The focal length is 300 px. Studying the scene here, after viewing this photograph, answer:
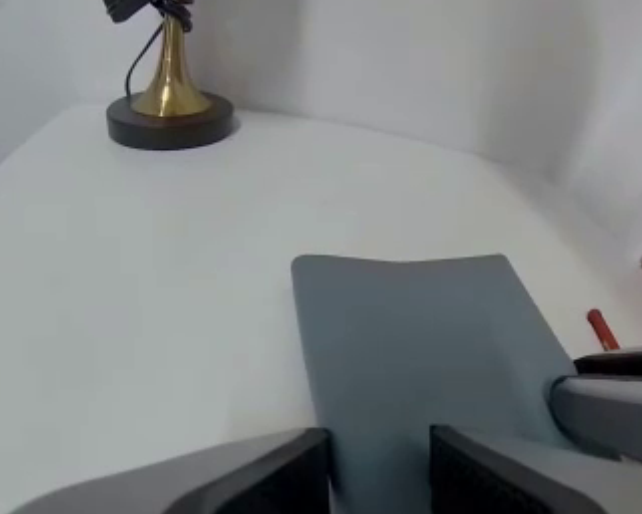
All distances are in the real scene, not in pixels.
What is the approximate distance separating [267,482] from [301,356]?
7.6 centimetres

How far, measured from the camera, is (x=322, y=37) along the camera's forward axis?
341 mm

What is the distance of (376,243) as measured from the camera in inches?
8.68

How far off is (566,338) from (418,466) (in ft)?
0.537

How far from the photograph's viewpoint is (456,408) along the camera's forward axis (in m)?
0.121

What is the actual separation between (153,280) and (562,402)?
0.223m

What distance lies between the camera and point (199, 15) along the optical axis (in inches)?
12.01

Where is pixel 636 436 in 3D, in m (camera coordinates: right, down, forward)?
(0.121, 0.072, 0.067)

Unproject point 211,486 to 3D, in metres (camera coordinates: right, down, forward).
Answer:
(-0.029, 0.055, 0.062)

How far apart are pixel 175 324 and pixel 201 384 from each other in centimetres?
3.6

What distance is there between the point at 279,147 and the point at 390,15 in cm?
23.1

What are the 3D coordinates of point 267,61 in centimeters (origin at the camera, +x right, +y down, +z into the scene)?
(-7.4, -24.6, 35.4)

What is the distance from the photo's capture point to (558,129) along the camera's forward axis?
45.0cm

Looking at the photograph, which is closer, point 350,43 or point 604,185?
point 350,43

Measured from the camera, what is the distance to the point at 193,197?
0.223 metres

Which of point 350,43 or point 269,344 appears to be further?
point 350,43

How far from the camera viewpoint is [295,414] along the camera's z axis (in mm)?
120

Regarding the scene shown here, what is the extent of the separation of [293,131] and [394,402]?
0.329 metres

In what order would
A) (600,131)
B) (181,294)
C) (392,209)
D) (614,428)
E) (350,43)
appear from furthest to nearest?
1. (600,131)
2. (350,43)
3. (392,209)
4. (181,294)
5. (614,428)

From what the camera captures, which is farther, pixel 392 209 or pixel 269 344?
pixel 392 209

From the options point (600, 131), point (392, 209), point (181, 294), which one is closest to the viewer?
point (181, 294)

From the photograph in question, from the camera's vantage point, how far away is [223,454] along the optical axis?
81mm

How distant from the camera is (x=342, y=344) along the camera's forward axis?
13.8cm
